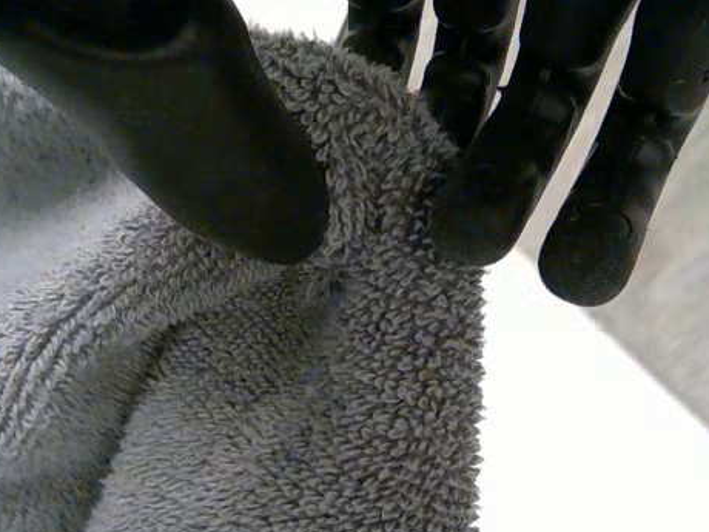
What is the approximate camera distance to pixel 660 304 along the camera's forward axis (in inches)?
24.89

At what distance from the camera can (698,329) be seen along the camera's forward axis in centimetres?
60.3

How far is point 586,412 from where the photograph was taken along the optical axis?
0.542 m

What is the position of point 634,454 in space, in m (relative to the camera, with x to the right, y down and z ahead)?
(0.250, 0.168, 0.518)

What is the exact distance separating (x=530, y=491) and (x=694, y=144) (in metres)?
0.400

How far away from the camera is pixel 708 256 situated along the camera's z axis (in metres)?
0.596

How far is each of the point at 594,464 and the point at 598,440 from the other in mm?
36

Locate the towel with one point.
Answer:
[245,477]

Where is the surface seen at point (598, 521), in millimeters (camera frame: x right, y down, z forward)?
(184, 193, 436)

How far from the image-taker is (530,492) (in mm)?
436

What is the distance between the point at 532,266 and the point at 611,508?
0.340 m

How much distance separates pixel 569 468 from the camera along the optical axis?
473mm

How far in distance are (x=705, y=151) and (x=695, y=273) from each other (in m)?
0.123

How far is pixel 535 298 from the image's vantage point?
0.676 metres

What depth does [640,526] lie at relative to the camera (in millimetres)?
448
